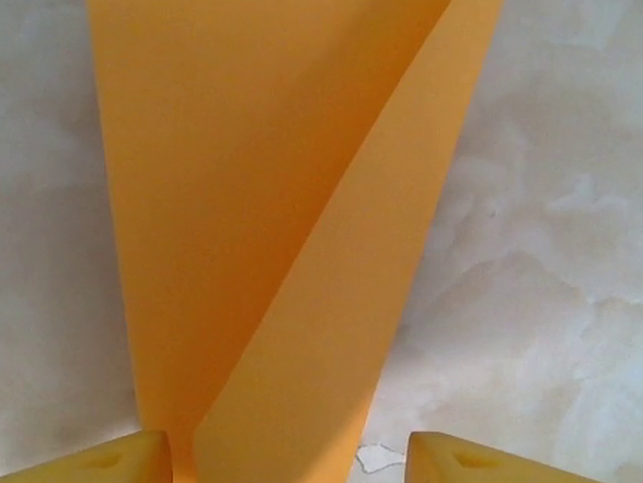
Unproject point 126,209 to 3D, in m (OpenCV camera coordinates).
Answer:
(-0.033, -0.005, 0.094)

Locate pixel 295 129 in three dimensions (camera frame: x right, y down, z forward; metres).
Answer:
(-0.005, -0.020, 0.099)

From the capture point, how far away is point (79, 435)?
100mm

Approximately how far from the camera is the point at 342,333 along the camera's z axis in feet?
0.322

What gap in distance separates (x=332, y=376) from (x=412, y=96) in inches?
1.97

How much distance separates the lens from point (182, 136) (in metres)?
0.093

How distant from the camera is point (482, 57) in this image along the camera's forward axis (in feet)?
0.347

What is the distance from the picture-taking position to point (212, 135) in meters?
0.095

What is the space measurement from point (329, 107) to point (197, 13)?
0.089 feet

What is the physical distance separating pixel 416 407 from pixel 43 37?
0.103 metres

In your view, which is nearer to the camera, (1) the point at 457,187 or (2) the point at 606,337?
(1) the point at 457,187

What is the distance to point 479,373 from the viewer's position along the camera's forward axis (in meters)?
0.131

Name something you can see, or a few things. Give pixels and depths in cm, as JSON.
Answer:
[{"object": "orange paper", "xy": [259, 185], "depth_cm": 9.9}]

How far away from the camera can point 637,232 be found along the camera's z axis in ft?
0.465

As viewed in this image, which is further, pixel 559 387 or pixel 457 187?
pixel 559 387

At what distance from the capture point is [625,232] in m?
0.140

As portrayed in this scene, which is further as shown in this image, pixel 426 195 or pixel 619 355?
pixel 619 355
